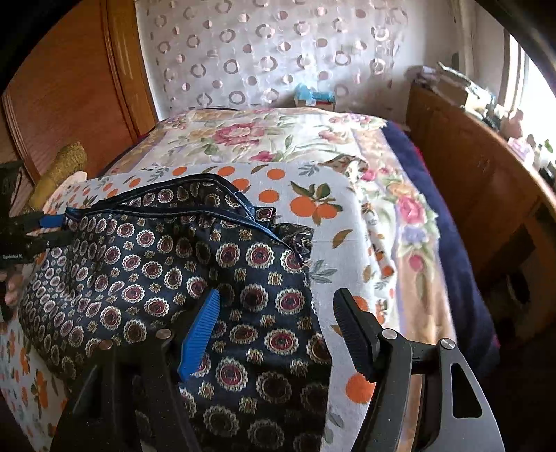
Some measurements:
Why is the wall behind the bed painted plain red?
The wall isn't plain red; it is pale with a grey circular pattern.

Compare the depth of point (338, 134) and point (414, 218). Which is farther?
point (338, 134)

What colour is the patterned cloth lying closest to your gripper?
It is black with a white pattern.

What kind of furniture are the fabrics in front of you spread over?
A bed

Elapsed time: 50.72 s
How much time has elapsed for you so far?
50.72 seconds

